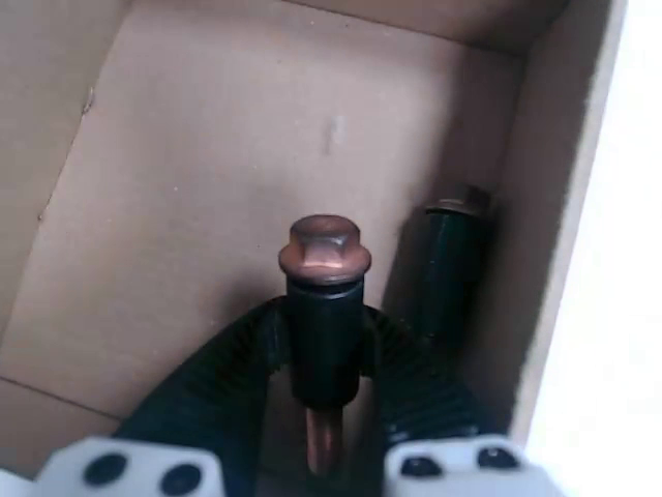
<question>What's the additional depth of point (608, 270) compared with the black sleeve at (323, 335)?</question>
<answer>The extra depth of point (608, 270) over the black sleeve at (323, 335) is 30 mm.</answer>
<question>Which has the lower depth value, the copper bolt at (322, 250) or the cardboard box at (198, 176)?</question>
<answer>Between the cardboard box at (198, 176) and the copper bolt at (322, 250), the nearer to the camera turns out to be the copper bolt.</answer>
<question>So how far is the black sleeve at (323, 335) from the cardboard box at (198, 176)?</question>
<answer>The actual distance between the black sleeve at (323, 335) and the cardboard box at (198, 176) is close to 75 mm.</answer>
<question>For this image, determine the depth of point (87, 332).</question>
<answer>Point (87, 332) appears at a camera distance of 150 mm.</answer>
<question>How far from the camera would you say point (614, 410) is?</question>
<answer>The scene depth at point (614, 410) is 139 mm.</answer>
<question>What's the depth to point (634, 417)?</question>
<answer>The camera is separated from point (634, 417) by 138 mm.</answer>
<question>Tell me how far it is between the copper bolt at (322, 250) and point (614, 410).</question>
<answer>The 3D distance between the copper bolt at (322, 250) and point (614, 410) comes to 103 mm.</answer>
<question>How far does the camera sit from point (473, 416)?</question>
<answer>Relative to the camera, point (473, 416) sits at a depth of 89 mm.</answer>
